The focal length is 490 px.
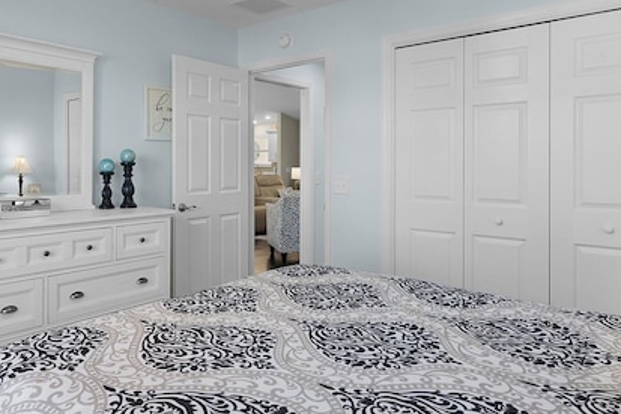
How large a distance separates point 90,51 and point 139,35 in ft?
1.58

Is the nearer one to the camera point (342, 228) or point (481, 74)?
point (481, 74)

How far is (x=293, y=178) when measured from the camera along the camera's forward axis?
1006 cm

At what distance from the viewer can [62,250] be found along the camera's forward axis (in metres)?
2.50

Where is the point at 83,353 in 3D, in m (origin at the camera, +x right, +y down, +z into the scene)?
(-0.59, 0.38, 1.24)

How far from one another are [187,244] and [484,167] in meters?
2.13

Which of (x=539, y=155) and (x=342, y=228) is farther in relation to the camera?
(x=342, y=228)

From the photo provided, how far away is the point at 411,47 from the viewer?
3.35m

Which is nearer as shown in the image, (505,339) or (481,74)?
(505,339)

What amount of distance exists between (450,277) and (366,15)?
1.90 metres

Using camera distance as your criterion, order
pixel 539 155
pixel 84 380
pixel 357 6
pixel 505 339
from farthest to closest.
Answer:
pixel 357 6 → pixel 539 155 → pixel 505 339 → pixel 84 380

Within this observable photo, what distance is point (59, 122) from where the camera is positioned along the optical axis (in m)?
2.95

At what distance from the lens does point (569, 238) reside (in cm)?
292

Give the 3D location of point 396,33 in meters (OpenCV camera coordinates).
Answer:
(0.58, -1.19, 3.38)

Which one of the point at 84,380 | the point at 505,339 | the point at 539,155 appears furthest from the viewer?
the point at 539,155

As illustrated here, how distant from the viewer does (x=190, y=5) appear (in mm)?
3564

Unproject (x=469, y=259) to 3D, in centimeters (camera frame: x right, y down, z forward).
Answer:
(99, 32, 324)

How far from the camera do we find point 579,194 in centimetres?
287

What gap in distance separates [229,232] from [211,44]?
5.22 ft

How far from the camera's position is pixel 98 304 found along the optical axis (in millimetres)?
2702

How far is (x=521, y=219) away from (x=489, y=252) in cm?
28

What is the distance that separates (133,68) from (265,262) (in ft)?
11.2

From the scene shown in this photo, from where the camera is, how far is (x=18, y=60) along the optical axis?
272 cm
